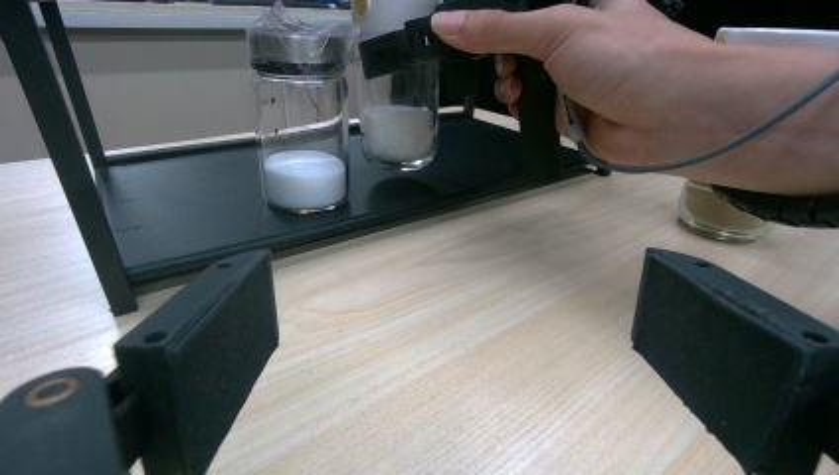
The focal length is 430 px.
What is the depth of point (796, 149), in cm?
16.8
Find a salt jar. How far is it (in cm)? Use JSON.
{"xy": [297, 52], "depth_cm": 23.4}
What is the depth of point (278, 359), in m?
0.179
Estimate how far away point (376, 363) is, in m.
0.179
